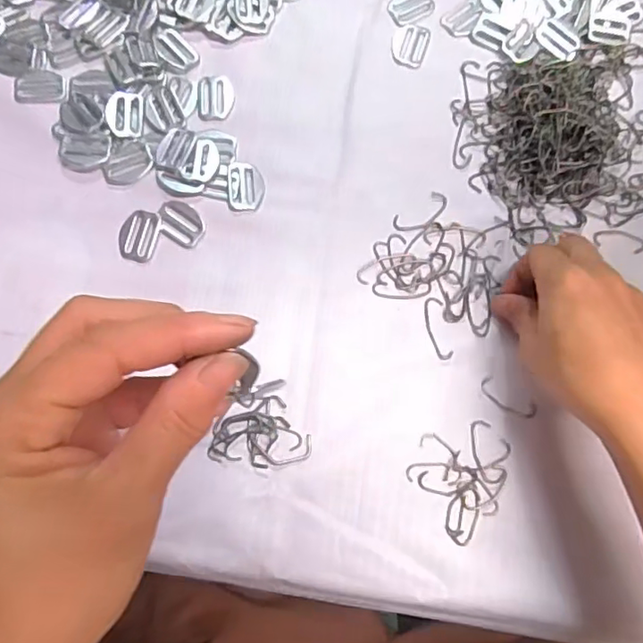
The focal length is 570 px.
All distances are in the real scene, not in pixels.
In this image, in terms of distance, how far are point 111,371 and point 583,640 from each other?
1.023ft

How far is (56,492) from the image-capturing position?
15.9 centimetres

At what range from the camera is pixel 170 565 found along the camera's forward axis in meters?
0.322

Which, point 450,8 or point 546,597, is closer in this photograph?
point 546,597

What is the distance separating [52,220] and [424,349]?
252mm

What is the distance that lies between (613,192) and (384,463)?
0.233m

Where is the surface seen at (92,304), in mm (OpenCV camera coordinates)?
(-72, -6, 180)

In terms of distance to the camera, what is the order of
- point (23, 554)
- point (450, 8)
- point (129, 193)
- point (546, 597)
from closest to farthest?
point (23, 554) < point (546, 597) < point (129, 193) < point (450, 8)

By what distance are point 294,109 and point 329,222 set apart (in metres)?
0.087

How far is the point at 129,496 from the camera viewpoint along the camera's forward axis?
0.163 m

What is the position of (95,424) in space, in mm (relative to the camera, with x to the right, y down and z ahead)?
(-79, 36, 197)

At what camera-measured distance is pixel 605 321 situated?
0.277 m

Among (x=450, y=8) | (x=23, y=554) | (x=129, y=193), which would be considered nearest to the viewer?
(x=23, y=554)

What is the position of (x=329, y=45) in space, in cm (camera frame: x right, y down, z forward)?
(0.5, -19.5, 40.1)

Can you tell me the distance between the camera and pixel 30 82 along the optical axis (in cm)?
38.3

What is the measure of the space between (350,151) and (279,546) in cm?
25.4

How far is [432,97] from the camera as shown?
393 mm

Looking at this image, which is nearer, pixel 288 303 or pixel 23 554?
pixel 23 554

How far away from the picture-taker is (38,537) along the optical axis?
157 millimetres

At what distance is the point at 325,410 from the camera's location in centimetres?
34.3

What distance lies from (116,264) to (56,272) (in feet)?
0.130

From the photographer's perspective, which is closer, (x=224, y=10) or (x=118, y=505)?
(x=118, y=505)

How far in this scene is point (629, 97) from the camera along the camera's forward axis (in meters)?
0.395
